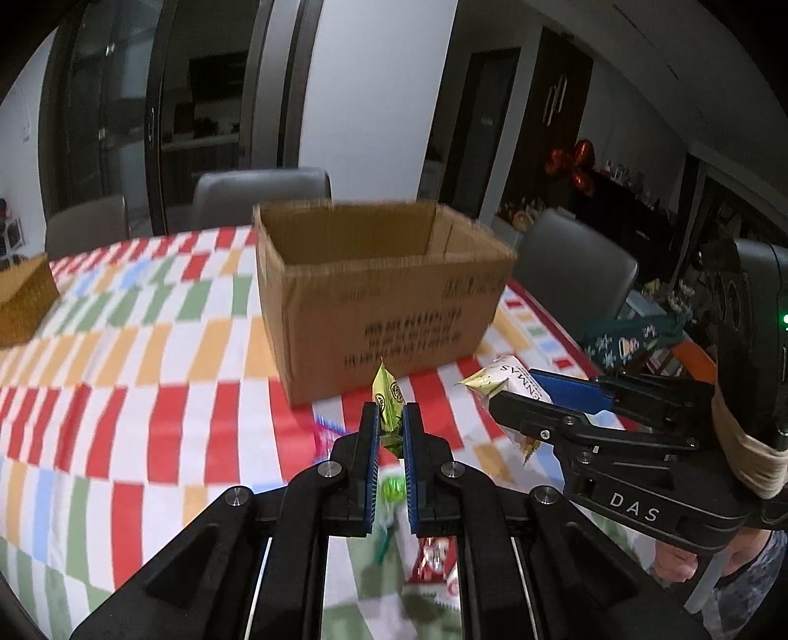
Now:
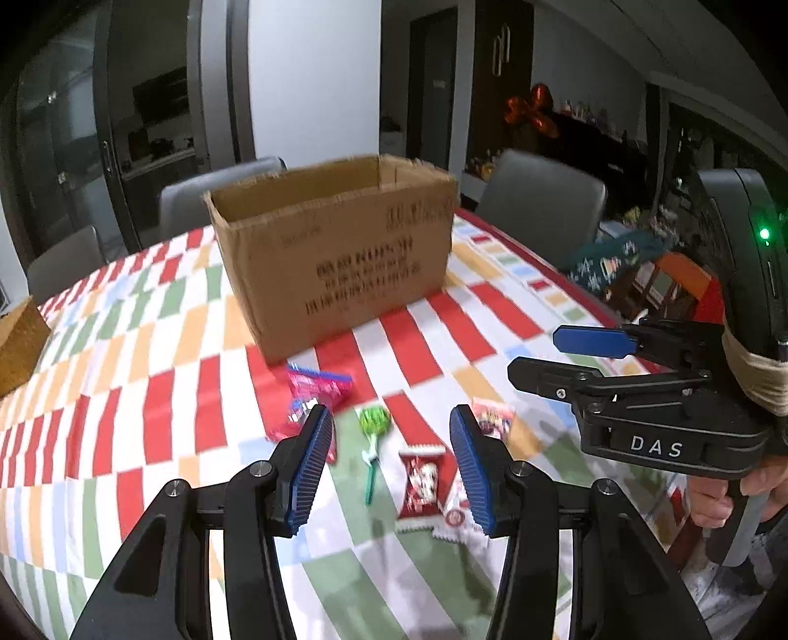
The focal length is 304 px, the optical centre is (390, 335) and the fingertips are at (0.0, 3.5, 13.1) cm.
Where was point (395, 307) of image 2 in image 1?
[426, 369]
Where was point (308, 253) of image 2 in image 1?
[361, 312]
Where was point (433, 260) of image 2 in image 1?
[473, 331]
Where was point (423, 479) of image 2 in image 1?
[436, 552]
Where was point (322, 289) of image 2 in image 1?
[365, 347]
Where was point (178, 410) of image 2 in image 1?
[189, 433]
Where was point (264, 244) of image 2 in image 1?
[320, 297]
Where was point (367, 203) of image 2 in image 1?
[430, 272]
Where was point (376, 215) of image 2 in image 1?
[435, 284]
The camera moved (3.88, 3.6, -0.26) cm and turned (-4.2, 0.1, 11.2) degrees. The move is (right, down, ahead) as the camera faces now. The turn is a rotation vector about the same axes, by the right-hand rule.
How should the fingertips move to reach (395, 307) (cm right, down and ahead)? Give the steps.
Same point in image 1: (426, 369)
Lens distortion: small
With the camera's turn undone = (426, 369) rotated by (4.2, -0.1, -11.2) degrees = (429, 339)
Disparity in x = 429 - 395 = 34 px
Pixels from centre = 429 - 390 = 39 px
Depth = (focal length · move right - pixels from centre · move ahead) / disparity = (304 · 3.88 - 39 · (-0.26)) / 34 = (1179.52 - (-10.14)) / 34 = 1189.66 / 34 = 35.0 cm
Right of the camera = (x - centre x) · depth / focal length = (395 - 390) · 35.0 / 304 = 0.6 cm
Down from the camera = (y - centre y) · depth / focal length = (307 - 335) · 35.0 / 304 = -3.2 cm
Offset = (right, down, depth) - fingertips = (0.6, -3.2, 35.0) - (0.0, 3.5, 13.1) = (0.6, -6.7, 21.9) cm
If I closed now, would that point be between the fingertips? no
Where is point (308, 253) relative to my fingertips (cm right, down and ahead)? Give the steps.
Same point in image 1: (361, 312)
Lens distortion: too large to triangulate
Estimated depth ≈ 23.1 cm
Right of the camera ≈ -6.6 cm
Down from the camera ≈ -6.6 cm
Offset = (right, down, depth) - fingertips = (-6.6, -6.6, 23.1) - (0.0, 3.5, 13.1) = (-6.6, -10.1, 10.0) cm
If I closed now, would that point be between the fingertips? no
